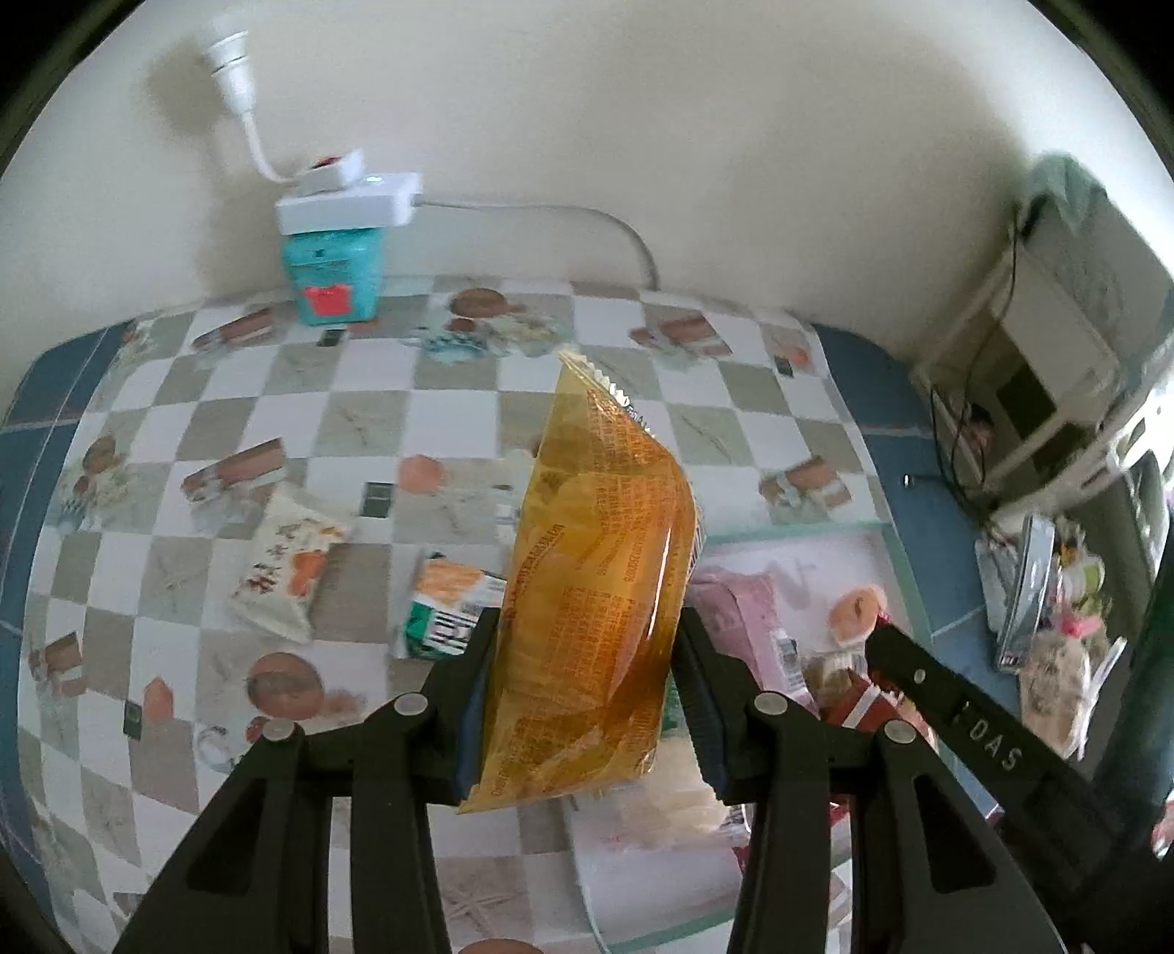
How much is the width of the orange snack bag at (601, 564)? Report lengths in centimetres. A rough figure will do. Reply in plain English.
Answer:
From the image, the width of the orange snack bag at (601, 564) is estimated at 4 centimetres.
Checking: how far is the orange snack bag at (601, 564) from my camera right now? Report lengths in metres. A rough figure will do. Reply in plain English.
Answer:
The orange snack bag at (601, 564) has a depth from the camera of 0.10 metres.
